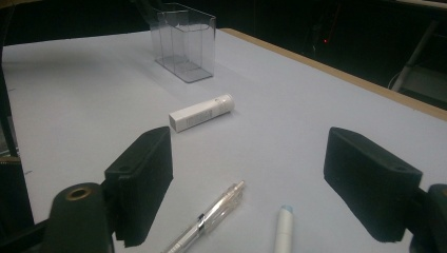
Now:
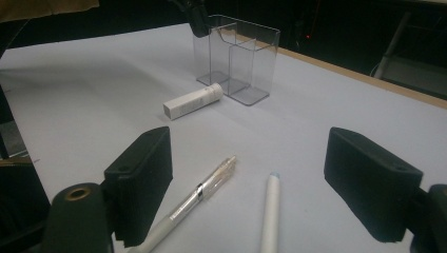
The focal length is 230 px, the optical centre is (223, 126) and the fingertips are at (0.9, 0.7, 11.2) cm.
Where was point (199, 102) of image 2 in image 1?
[208, 114]
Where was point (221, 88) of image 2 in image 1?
[232, 98]
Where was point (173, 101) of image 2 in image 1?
[179, 112]
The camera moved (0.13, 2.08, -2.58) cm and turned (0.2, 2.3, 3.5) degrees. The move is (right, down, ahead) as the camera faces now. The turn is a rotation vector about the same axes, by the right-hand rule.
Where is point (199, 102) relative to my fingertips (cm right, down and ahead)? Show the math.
In image 1: (208, 114)
Lens distortion: small
With the camera's turn undone = (208, 114) rotated by (-0.2, -2.3, -3.5) degrees = (198, 116)
Disparity in y = 116 - 102 = 14 px
Pixels from centre = 116 - 126 = -10 px
Depth = (focal length × move down - pixels from centre × move ahead) / disparity = (230 × 2.08 - (-10) × (-2.58)) / 14 = (478.4 - 25.8) / 14 = 452.6 / 14 = 32.3 cm
Right of the camera = (x - centre x) × depth / focal length = (199 - 223) × 32.3 / 230 = -3.4 cm
Down from the camera = (y - centre y) × depth / focal length = (102 - 126) × 32.3 / 230 = -3.4 cm
Offset = (right, down, depth) - fingertips = (-3.4, -3.4, 32.3) - (0.9, 0.7, 11.2) = (-4.3, -4.1, 21.1) cm
If I closed now, would that point be between the fingertips? no
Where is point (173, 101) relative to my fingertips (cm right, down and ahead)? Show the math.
In image 1: (179, 112)
Lens distortion: small
With the camera's turn undone = (179, 112) rotated by (-0.2, -2.3, -3.5) degrees = (169, 116)
Disparity in y = 116 - 101 = 15 px
Pixels from centre = 116 - 126 = -10 px
Depth = (focal length × move down - pixels from centre × move ahead) / disparity = (230 × 2.08 - (-10) × (-2.58)) / 15 = (478.4 - 25.8) / 15 = 452.6 / 15 = 30.2 cm
Right of the camera = (x - centre x) × depth / focal length = (173 - 223) × 30.2 / 230 = -6.6 cm
Down from the camera = (y - centre y) × depth / focal length = (101 - 126) × 30.2 / 230 = -3.3 cm
Offset = (right, down, depth) - fingertips = (-6.6, -3.3, 30.2) - (0.9, 0.7, 11.2) = (-7.5, -4.0, 19.0) cm
If I closed now, would that point be between the fingertips? no
